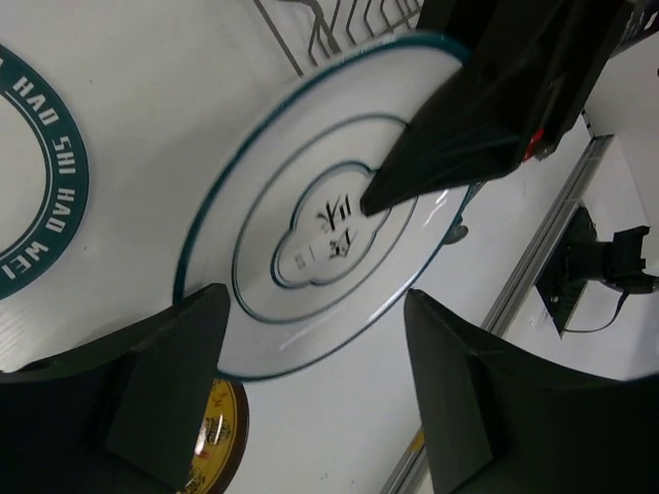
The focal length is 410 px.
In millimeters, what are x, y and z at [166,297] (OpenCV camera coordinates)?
(-130, 38, 322)

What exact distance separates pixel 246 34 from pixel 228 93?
5.8 centimetres

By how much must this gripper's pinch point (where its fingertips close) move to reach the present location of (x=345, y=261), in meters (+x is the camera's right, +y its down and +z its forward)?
(0.014, -0.011, 0.054)

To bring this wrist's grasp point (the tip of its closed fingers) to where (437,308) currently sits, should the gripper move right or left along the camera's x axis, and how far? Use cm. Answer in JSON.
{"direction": "right", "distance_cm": 3.8}

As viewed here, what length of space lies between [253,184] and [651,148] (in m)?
0.872

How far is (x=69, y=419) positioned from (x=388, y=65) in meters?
0.130

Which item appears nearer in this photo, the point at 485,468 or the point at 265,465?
the point at 485,468

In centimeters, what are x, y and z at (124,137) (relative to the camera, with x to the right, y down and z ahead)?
(-15.5, -8.6, 30.3)

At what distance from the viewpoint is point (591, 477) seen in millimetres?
46

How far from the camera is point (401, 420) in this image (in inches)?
18.42

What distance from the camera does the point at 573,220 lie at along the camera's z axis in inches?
25.90

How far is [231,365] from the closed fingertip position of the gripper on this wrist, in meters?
0.059

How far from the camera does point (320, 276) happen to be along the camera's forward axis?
0.195 meters

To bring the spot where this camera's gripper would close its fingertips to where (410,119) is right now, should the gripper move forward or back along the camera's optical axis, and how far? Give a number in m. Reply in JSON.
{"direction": "forward", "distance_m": 0.024}

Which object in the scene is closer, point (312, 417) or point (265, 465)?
point (265, 465)

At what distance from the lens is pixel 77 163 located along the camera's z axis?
0.901 feet

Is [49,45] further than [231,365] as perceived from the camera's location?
Yes

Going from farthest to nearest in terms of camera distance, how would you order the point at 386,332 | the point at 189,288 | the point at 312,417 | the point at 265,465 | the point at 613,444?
the point at 386,332 → the point at 312,417 → the point at 265,465 → the point at 189,288 → the point at 613,444

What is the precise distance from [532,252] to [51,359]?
25.61 inches

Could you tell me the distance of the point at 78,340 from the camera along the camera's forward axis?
288 millimetres

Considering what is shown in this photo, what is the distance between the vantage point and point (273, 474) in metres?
0.377

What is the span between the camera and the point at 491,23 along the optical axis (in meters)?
0.150

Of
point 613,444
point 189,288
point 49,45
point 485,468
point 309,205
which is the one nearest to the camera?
point 613,444

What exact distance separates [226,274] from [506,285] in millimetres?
525

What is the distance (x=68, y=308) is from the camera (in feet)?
0.934

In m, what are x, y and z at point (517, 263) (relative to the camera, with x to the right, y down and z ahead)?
(0.278, 0.019, 0.596)

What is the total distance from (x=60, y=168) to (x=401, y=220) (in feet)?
0.763
